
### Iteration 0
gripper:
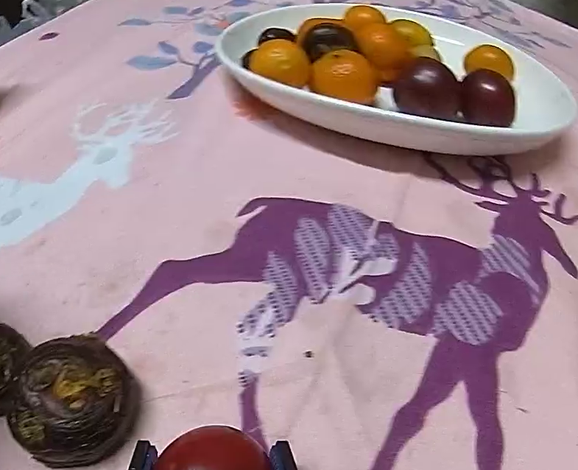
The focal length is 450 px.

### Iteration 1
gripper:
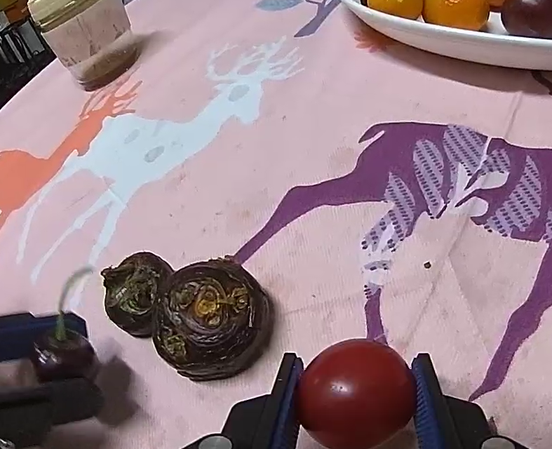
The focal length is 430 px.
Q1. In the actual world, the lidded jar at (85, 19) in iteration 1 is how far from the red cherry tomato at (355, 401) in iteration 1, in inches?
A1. 14.4 in

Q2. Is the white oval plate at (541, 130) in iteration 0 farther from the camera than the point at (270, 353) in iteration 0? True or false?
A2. True

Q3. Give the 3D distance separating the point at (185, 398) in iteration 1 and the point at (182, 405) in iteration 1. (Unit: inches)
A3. 0.1 in

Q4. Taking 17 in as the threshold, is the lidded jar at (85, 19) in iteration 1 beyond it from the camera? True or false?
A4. False

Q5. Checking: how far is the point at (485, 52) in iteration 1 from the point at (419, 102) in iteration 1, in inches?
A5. 1.8 in

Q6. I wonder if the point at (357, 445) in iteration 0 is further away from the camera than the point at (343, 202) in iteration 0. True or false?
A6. False

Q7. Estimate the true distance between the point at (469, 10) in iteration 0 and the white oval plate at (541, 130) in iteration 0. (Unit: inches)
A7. 14.6 in

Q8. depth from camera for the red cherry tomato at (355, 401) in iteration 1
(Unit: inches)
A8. 3.8 in

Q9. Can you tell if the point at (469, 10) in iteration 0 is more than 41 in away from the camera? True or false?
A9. False

